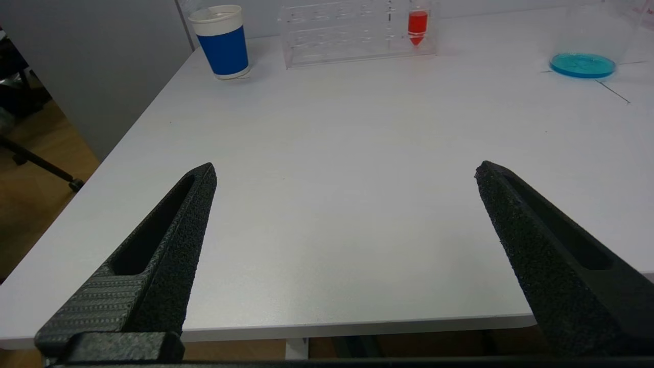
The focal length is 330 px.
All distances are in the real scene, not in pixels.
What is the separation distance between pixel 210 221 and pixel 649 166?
383 mm

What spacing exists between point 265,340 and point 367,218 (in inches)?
4.80

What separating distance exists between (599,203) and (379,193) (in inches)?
6.78

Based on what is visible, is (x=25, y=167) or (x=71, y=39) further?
(x=25, y=167)

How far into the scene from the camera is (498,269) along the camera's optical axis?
22.7 cm

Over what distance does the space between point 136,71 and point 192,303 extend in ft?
2.454

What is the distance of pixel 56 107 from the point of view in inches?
91.19

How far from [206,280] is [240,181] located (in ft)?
0.359

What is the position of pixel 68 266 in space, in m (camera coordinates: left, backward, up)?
(0.214, -0.274, -0.071)

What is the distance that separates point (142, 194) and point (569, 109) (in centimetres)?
46.0

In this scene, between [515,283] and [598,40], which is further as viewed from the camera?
[598,40]

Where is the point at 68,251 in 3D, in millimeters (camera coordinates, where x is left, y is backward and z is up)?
(224, -286, -61)

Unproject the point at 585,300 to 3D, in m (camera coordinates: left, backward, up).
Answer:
(-0.055, -0.068, -0.025)

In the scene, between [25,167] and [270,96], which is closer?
[270,96]

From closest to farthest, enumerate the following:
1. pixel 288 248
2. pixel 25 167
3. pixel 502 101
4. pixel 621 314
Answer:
pixel 621 314, pixel 288 248, pixel 502 101, pixel 25 167

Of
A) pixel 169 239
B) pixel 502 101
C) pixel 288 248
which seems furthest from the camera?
pixel 502 101

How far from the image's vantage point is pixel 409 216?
270mm

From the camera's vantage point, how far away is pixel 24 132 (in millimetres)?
2130

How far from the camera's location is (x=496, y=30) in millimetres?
545

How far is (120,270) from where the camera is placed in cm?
7.6

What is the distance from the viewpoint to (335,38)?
54.4 cm

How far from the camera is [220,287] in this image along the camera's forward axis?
0.242 meters

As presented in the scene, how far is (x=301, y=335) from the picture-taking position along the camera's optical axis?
218 mm
